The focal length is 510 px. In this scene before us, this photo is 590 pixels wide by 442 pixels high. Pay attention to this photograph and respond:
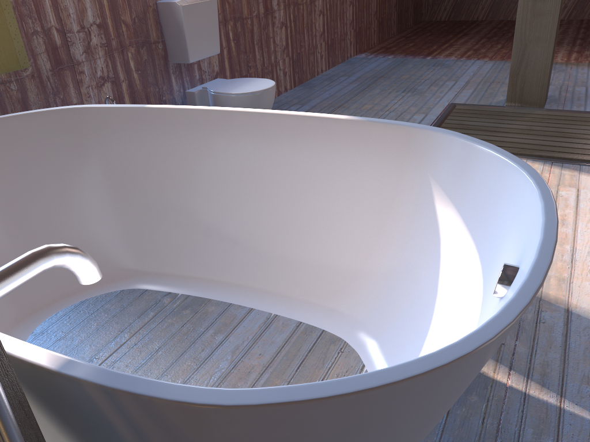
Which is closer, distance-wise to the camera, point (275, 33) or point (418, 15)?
point (275, 33)

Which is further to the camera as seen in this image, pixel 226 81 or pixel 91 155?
pixel 226 81

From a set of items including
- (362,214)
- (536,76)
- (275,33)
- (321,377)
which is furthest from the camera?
(275,33)

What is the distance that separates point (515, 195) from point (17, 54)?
7.02ft

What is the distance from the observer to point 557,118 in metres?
3.39

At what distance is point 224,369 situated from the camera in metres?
1.58

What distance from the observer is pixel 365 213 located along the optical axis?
1631 mm

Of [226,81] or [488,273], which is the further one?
[226,81]

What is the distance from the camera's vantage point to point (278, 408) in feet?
2.03

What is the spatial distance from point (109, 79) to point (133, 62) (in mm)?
213

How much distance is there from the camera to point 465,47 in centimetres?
576

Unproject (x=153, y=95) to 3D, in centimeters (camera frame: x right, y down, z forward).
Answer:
(-87, -77, 313)

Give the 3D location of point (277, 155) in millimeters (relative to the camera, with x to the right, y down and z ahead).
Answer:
(-60, -222, 1736)

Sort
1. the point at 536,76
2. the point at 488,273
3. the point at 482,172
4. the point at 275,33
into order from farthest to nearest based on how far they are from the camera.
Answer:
1. the point at 275,33
2. the point at 536,76
3. the point at 482,172
4. the point at 488,273

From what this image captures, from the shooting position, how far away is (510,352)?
5.12 ft

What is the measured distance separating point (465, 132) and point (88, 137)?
2.32 metres

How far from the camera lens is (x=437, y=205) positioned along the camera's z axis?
1444 millimetres

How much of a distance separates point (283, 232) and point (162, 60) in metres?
1.87

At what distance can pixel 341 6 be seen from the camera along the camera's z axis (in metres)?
5.23

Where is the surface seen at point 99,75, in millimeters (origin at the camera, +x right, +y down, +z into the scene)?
(-1054, -786, 2760)

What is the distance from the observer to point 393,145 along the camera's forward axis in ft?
5.01

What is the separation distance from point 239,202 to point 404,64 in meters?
3.90

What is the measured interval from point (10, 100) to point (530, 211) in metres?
2.27
